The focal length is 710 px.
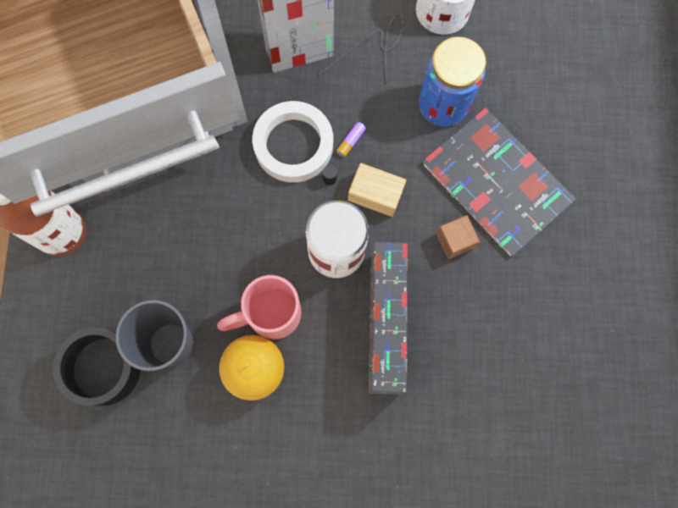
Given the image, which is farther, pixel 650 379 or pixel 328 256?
pixel 650 379

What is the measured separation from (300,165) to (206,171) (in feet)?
0.429

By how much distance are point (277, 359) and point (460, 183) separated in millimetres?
339

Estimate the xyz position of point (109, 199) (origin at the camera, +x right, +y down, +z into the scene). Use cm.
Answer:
(-30.8, -7.3, 94.7)

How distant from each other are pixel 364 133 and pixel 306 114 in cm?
8.4

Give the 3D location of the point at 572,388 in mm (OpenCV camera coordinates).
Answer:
(298, 171, 901)

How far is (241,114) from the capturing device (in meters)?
0.947

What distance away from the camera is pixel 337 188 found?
95.6 centimetres

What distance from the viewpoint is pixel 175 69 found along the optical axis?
630 millimetres

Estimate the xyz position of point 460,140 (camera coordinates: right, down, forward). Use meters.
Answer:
(0.165, -0.155, 0.961)

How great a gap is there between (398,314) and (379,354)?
0.173ft

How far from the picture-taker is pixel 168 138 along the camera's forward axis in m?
0.601

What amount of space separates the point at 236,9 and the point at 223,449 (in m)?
0.609

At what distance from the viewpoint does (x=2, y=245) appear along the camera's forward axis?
1780 millimetres

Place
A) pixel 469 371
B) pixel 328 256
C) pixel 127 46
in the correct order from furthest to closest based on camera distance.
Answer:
pixel 469 371, pixel 328 256, pixel 127 46

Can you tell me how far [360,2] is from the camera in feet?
3.342

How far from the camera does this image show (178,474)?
87.0cm

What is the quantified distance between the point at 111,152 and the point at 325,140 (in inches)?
15.91

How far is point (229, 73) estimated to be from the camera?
0.832 metres

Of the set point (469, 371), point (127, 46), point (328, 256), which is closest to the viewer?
point (127, 46)

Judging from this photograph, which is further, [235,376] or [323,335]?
[323,335]

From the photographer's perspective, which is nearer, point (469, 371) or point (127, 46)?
point (127, 46)

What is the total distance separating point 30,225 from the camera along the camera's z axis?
2.636ft
